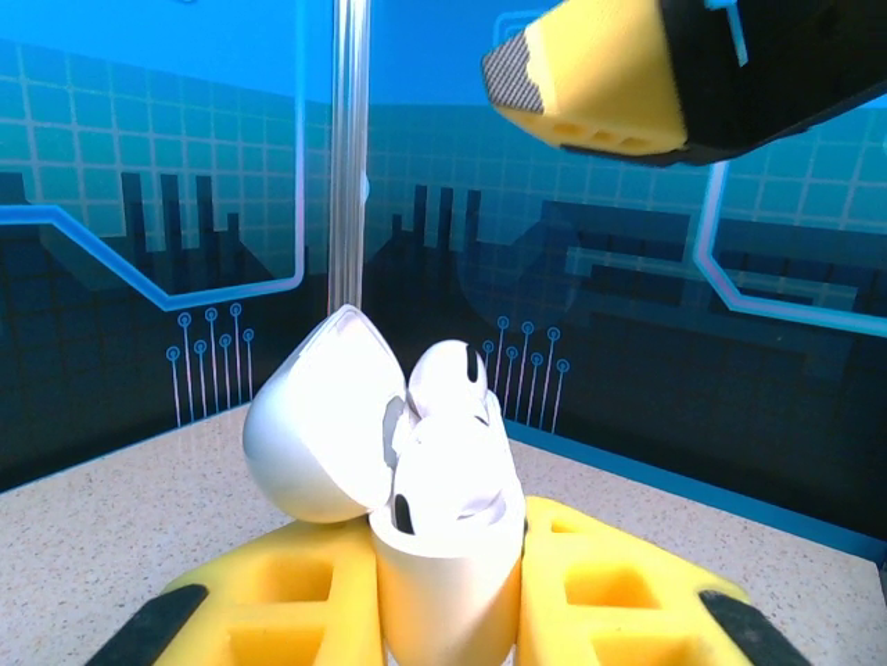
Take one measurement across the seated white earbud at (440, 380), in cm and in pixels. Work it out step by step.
Physical size ~ 1.4 cm
Edge pixels: (409, 380), (487, 380)
Size in the image = 487 - 409 = 78 px
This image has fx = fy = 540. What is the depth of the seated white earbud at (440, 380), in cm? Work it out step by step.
Distance from the camera = focal length * physical size / size in the image = 540 * 1.4 / 78 = 9.7 cm
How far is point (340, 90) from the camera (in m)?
0.767
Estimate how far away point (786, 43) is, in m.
0.143
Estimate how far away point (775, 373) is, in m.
0.570
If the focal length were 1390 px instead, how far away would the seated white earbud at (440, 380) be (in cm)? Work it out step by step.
Distance from the camera = focal length * physical size / size in the image = 1390 * 1.4 / 78 = 24.9 cm
